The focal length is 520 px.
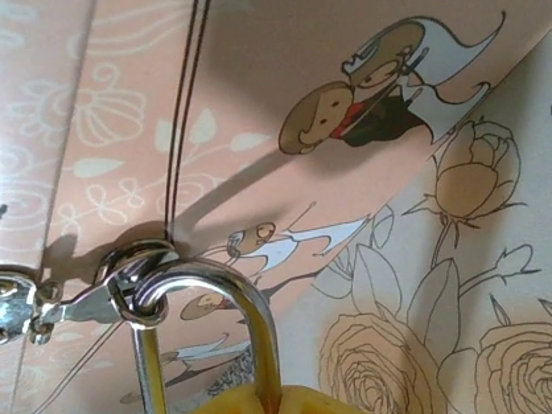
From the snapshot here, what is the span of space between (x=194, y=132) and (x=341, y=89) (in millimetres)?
21

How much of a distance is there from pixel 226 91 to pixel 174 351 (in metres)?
0.09

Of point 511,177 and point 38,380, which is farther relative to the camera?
point 38,380

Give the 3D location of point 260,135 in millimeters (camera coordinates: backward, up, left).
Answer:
(-72, 10, 2)

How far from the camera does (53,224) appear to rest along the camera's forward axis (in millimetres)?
67

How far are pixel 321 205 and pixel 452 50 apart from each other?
0.121 ft

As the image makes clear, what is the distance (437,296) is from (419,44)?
0.05 m

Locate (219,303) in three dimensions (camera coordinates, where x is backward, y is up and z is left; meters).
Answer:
(-0.119, -0.022, 0.013)

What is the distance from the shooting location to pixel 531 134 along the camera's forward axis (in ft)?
0.28

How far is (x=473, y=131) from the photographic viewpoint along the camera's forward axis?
94 mm

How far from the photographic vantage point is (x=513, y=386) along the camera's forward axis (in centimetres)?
9.1

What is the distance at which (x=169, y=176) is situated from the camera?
71 mm

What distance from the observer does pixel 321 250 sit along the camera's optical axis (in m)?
0.12

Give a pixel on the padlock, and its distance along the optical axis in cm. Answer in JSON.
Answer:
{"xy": [262, 345], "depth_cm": 8.5}

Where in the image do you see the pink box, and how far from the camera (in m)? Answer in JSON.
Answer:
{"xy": [341, 8], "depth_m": 0.059}

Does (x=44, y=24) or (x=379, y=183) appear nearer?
(x=44, y=24)

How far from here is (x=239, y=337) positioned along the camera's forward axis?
14.8cm

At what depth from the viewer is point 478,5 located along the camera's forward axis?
2.74 inches
